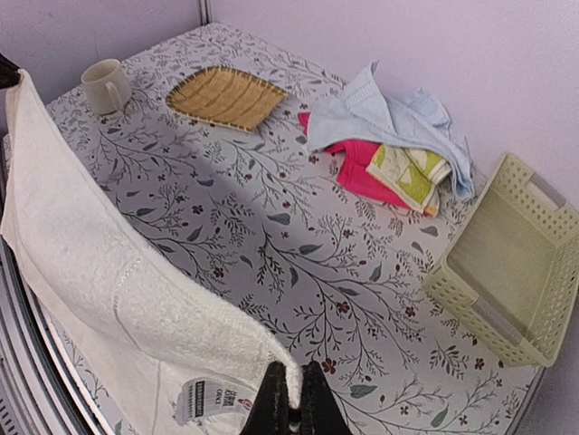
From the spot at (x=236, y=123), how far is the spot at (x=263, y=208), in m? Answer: 0.162 metres
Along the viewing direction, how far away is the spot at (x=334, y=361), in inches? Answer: 13.0 inches
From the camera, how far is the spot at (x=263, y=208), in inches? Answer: 17.3 inches
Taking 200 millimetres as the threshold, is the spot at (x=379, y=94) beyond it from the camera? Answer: Yes
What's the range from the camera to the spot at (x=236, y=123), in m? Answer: 0.495 metres
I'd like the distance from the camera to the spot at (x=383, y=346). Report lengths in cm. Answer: 34.1 centimetres
